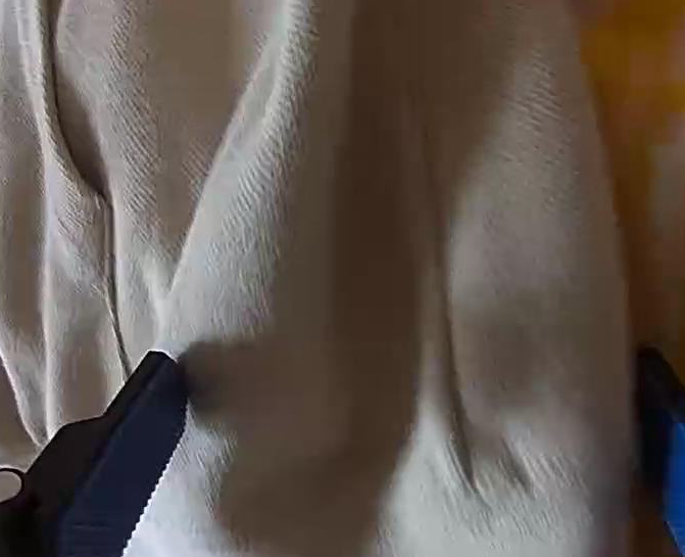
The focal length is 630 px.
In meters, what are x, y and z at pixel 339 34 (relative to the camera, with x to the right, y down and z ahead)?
(-0.001, -0.045, 0.110)

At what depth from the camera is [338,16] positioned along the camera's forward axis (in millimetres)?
110

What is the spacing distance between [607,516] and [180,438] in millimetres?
80

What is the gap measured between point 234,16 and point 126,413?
10.1 cm

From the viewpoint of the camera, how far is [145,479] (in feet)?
0.332

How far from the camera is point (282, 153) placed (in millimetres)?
112

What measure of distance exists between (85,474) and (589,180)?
9.3cm

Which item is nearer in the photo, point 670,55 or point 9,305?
point 670,55

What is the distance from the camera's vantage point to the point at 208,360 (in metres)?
0.120

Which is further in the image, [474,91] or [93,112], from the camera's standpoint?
[93,112]

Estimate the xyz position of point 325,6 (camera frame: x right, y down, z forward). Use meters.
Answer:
(-0.004, -0.050, 0.108)

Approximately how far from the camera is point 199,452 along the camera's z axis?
0.408 ft

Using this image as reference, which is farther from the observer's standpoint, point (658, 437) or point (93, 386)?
point (93, 386)

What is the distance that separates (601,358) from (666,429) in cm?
1.7

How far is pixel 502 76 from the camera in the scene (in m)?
0.105

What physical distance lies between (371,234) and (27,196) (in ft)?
0.434

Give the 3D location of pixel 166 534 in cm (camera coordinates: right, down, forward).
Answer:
(-4.4, 6.4, 14.4)

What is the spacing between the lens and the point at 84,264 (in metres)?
0.169

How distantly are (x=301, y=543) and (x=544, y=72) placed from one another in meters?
0.108

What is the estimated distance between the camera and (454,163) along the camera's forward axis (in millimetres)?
111

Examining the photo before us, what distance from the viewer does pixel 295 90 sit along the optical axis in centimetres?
11.0
